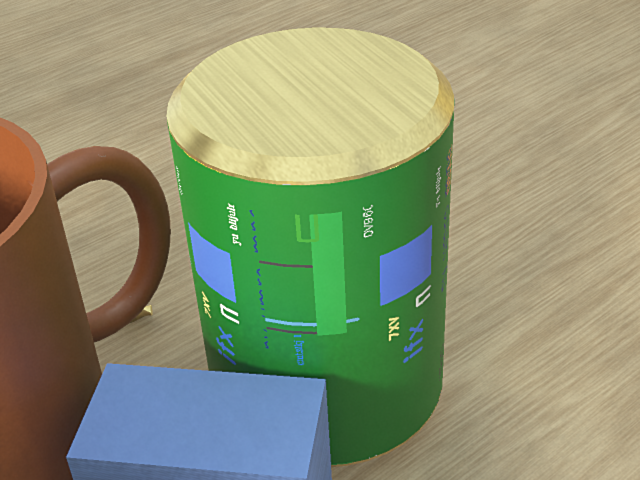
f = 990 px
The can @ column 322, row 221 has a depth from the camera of 233 mm.
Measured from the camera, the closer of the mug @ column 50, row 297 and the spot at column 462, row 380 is the mug @ column 50, row 297.
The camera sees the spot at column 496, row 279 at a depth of 357 mm.
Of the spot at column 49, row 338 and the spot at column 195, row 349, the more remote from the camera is the spot at column 195, row 349.
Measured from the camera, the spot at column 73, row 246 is 384 mm away.
